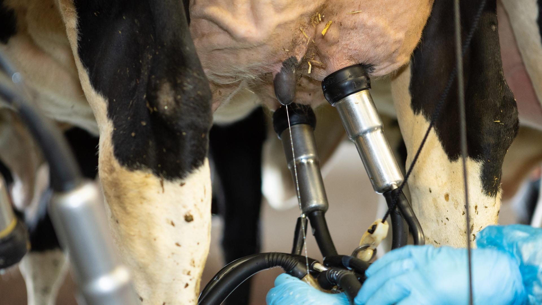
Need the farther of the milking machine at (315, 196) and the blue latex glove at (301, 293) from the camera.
the milking machine
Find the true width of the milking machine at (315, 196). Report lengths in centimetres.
19.2 centimetres
